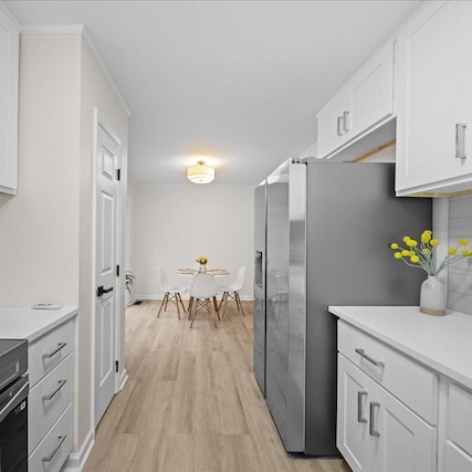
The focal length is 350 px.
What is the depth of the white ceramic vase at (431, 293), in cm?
179.9
